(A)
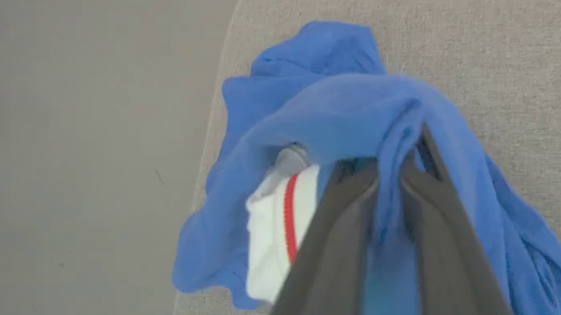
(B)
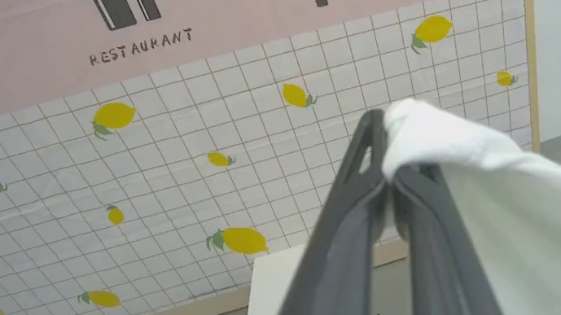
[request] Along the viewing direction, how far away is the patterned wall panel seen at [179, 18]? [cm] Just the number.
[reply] 68.5
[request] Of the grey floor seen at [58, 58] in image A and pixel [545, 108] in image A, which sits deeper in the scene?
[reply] grey floor seen at [58, 58] in image A
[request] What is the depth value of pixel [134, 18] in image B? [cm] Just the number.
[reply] 68.6
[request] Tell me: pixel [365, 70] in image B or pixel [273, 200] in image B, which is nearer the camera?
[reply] pixel [365, 70] in image B
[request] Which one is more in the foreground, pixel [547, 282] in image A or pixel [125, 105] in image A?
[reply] pixel [547, 282] in image A
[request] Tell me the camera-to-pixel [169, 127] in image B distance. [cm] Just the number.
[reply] 79.7
